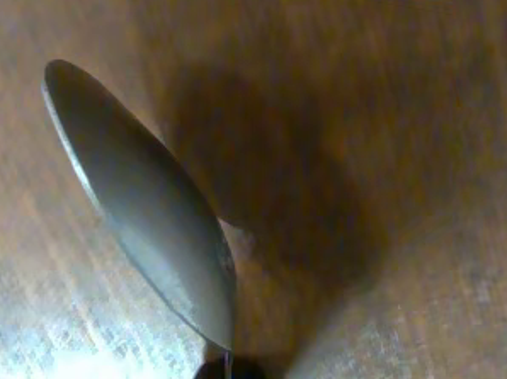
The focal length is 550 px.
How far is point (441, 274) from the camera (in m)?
0.088
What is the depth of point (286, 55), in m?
0.076
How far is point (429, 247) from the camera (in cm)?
8.6
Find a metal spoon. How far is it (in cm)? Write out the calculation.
Location: (145, 196)
Edge pixels: (52, 64), (232, 321)
Size in the image = √((232 − 52)² + (321 − 64)²) = 314 px
Physical size ≈ 4.4 cm
Depth = focal length × physical size ÷ size in the image = 550 × 4.4 ÷ 314 = 7.7 cm
